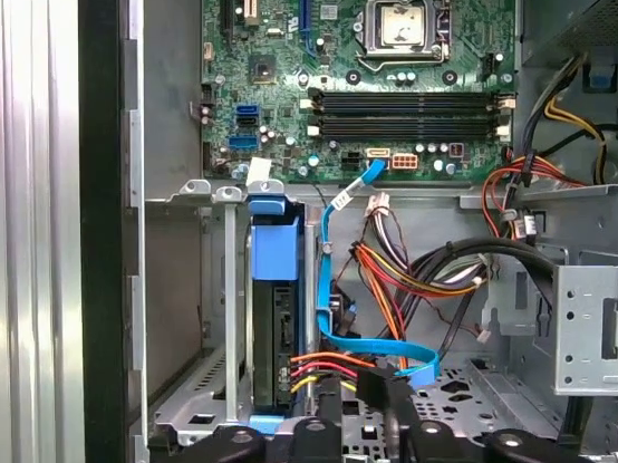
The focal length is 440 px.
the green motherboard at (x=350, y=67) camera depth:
349 millimetres.
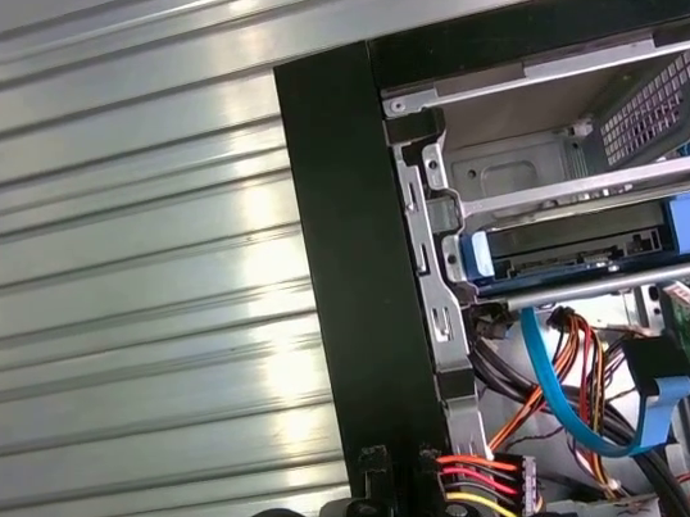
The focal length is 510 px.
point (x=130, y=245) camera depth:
373 millimetres.
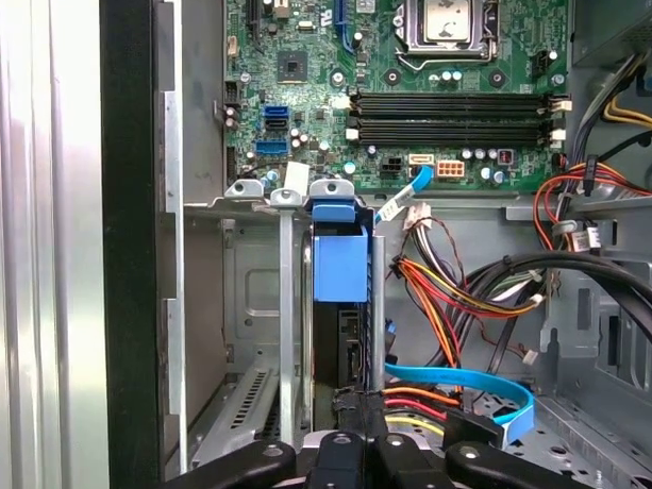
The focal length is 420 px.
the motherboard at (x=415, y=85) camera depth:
306 millimetres.
